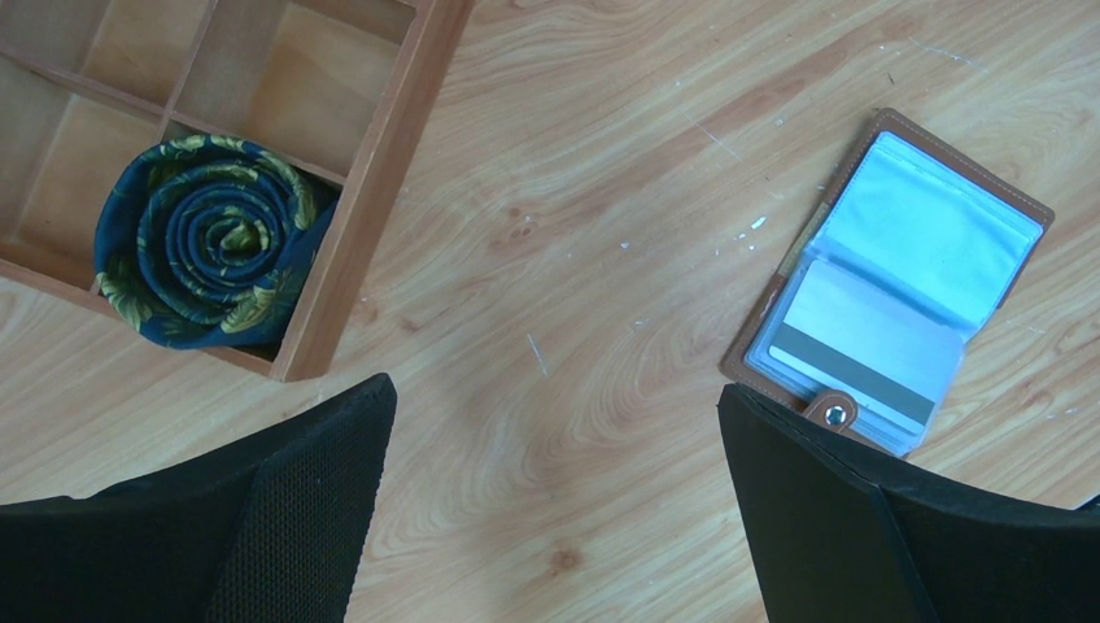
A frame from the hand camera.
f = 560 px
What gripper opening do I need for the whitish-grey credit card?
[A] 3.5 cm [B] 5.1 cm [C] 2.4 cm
[B] 5.1 cm
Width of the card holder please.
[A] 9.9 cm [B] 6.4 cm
[A] 9.9 cm
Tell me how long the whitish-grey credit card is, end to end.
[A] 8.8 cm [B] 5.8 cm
[A] 8.8 cm
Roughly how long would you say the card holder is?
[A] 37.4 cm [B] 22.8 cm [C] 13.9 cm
[C] 13.9 cm
